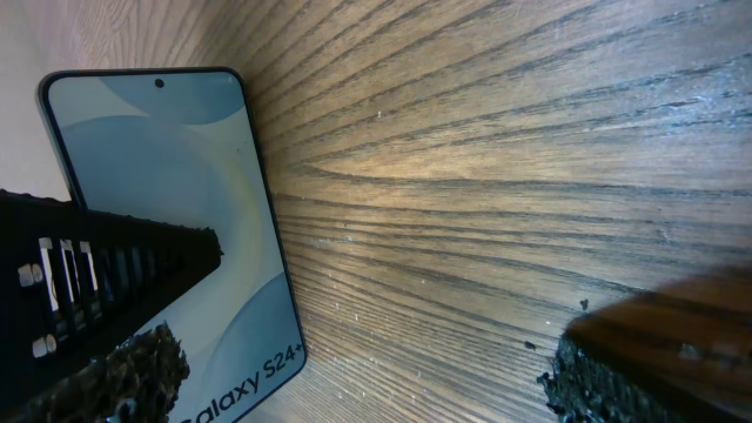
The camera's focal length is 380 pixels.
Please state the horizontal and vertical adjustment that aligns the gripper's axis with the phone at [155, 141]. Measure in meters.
Go 0.083 m to the left and 0.035 m up.
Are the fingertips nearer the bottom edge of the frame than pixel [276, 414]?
No.
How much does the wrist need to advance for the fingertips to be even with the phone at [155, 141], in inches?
I'd say 2.8 in.
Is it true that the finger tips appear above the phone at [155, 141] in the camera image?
No.
